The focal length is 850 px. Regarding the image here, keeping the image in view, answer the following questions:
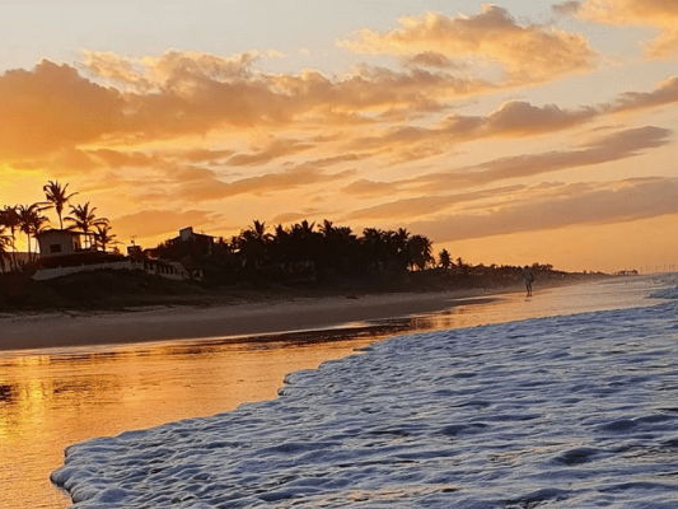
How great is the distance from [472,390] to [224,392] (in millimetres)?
3890

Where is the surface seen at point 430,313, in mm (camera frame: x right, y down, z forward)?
(4662, 3020, 43439)

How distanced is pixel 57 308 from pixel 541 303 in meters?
31.3

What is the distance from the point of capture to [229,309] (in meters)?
63.8

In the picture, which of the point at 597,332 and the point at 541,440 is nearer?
the point at 541,440

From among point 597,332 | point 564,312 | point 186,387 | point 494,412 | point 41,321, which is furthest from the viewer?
point 41,321

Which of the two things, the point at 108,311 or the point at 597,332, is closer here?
the point at 597,332

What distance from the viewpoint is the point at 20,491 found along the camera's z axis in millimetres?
6827

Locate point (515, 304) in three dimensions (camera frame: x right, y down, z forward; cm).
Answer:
(958, 273, 4639)

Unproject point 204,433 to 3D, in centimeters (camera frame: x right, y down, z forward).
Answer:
(-145, 192, 904)

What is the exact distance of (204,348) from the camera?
2388 cm

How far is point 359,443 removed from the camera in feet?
25.9

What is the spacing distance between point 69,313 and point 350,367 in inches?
1678

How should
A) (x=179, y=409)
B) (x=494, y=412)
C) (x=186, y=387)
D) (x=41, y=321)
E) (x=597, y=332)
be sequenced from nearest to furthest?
1. (x=494, y=412)
2. (x=179, y=409)
3. (x=186, y=387)
4. (x=597, y=332)
5. (x=41, y=321)

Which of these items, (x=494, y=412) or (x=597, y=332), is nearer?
(x=494, y=412)

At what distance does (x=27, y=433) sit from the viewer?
9.68m

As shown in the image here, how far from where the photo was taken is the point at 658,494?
5.46m

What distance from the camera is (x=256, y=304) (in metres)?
71.6

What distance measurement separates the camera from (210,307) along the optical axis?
219 ft

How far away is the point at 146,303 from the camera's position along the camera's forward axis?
208 feet

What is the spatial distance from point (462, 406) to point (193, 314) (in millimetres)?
47747

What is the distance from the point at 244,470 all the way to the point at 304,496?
116 centimetres

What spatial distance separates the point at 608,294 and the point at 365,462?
44.9m
